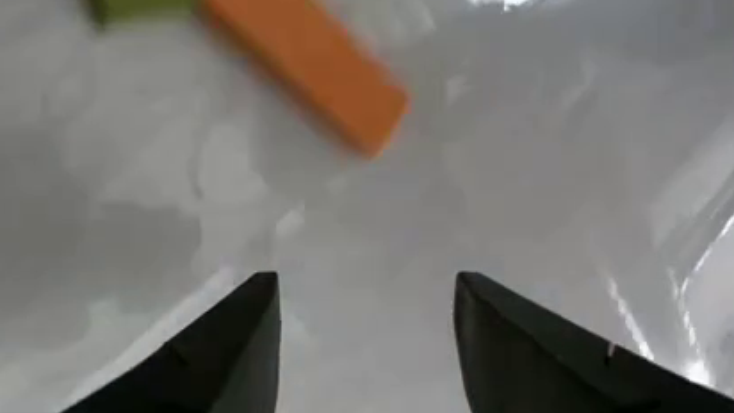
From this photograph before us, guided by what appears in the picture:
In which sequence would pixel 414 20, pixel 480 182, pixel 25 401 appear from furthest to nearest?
pixel 480 182 > pixel 414 20 > pixel 25 401

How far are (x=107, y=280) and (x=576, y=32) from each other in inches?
8.27

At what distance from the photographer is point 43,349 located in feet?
0.465

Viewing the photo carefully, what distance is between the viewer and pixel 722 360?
1.091 feet

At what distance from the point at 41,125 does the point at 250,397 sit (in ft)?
0.338

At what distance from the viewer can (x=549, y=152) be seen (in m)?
0.247

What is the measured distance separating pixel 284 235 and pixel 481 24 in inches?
4.42

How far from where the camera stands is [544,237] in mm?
247

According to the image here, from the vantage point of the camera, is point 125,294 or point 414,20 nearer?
point 125,294

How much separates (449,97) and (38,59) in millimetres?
137

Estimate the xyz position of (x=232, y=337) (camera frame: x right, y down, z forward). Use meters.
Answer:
(-0.018, 0.018, 0.076)

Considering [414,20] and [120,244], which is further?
[414,20]

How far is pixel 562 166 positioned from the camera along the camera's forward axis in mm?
252

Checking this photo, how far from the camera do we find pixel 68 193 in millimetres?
144

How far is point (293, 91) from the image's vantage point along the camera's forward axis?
171mm

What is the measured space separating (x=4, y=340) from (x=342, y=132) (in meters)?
0.109

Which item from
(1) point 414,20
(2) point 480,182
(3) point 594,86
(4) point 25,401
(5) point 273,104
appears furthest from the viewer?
(3) point 594,86

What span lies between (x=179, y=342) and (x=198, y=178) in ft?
0.316

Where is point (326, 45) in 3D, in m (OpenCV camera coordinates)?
(-0.012, -0.047, 0.168)

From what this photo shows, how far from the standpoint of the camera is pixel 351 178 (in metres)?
0.193

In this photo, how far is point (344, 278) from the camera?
0.634ft

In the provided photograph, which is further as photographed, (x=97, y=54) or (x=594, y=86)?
(x=594, y=86)

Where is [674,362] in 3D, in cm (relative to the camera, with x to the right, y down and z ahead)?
(15.2, 7.8, 30.6)
